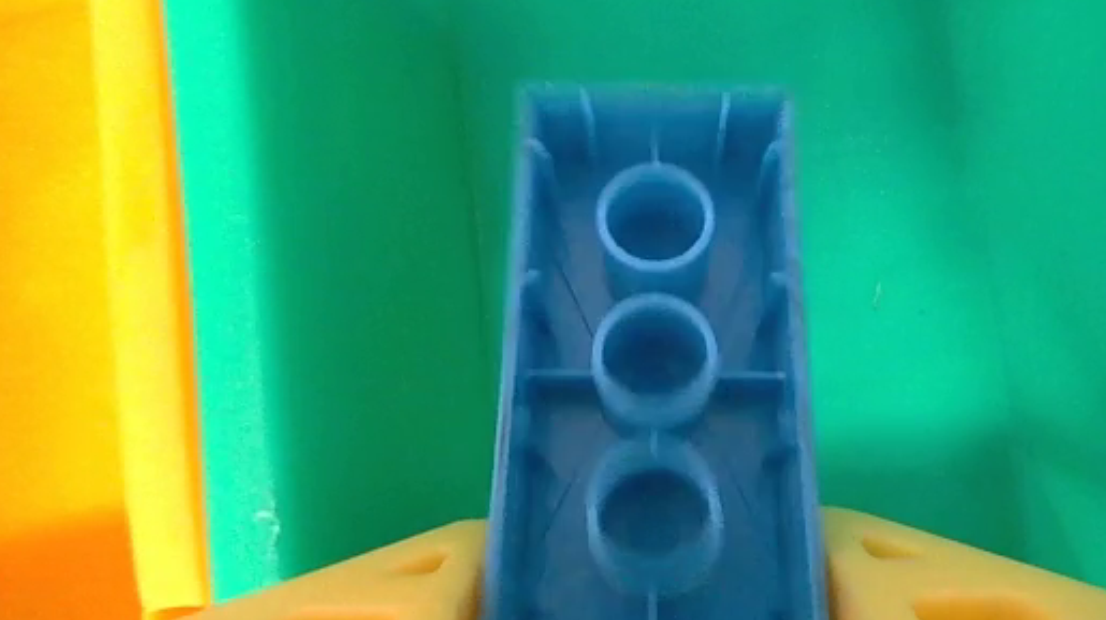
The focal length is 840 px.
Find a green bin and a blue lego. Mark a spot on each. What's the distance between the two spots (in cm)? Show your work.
Green bin: at (984, 153), depth: about 14.7 cm
Blue lego: at (651, 391), depth: about 9.3 cm
Offset across the image: about 6.7 cm
Depth offset = 14.7 - 9.3 = 5.4 cm
Total distance = sqrt(offset across the image^2 + depth offset^2) = sqrt(6.7^2 + 5.4^2) = 8.6 cm
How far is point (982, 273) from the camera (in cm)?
15.5
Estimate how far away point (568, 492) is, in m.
0.089
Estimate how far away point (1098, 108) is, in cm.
10.4
